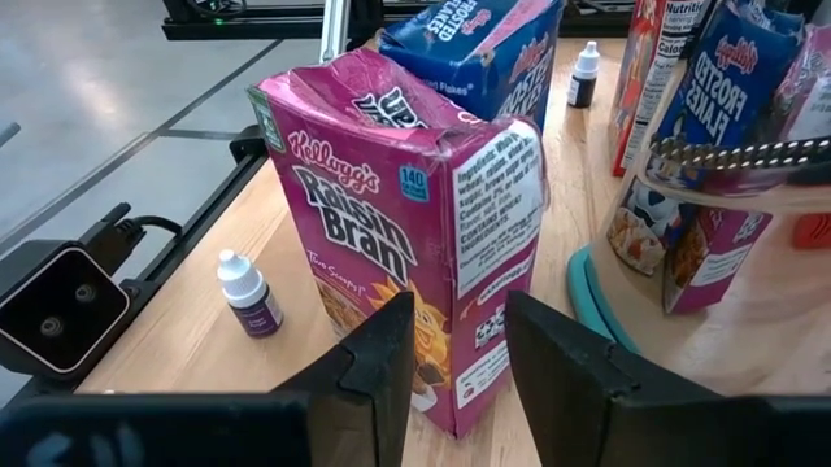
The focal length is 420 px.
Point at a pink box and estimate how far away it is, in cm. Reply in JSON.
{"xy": [416, 234], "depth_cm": 10.0}
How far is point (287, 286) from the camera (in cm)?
22.6
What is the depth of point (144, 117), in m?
2.317
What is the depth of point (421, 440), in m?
0.163
